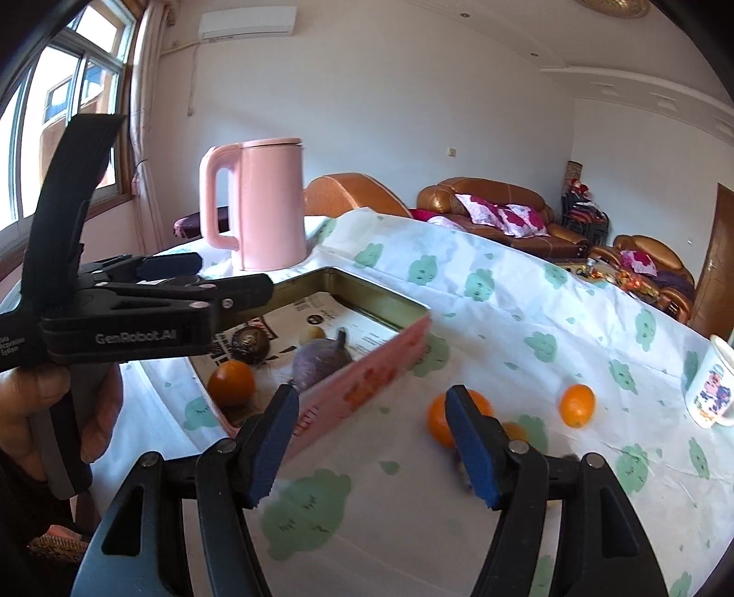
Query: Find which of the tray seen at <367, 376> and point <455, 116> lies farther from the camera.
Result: Point <455, 116>
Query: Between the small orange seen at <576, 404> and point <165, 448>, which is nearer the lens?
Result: Point <165, 448>
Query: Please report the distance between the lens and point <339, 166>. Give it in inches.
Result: About 87.9 inches
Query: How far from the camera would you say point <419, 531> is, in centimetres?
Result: About 12.8 centimetres
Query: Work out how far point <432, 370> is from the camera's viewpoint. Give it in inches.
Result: About 9.9 inches
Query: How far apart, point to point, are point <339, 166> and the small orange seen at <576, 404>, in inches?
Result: About 99.4 inches
